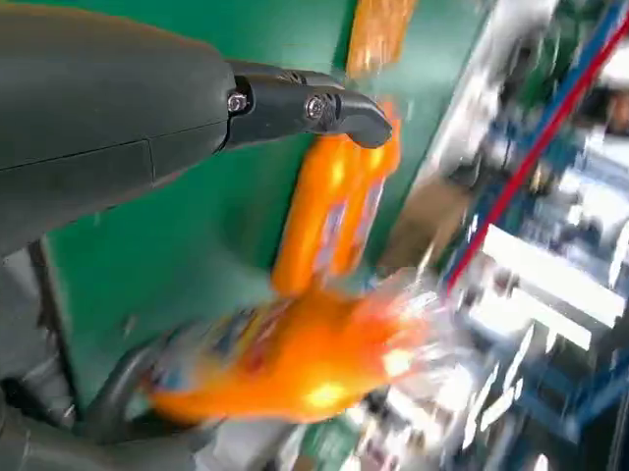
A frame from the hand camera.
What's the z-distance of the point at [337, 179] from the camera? 499 millimetres
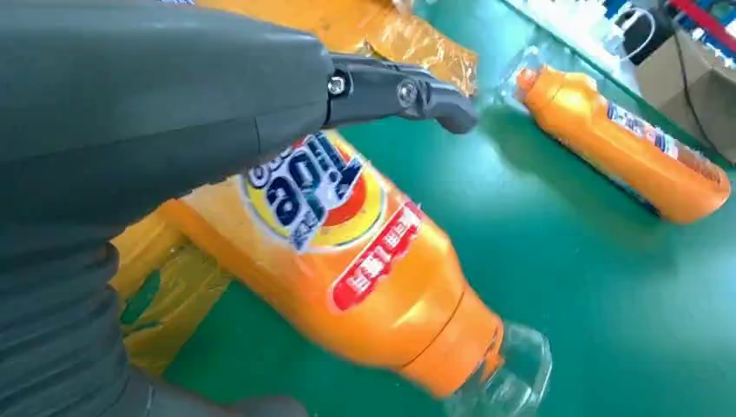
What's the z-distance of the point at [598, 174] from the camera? 448 millimetres
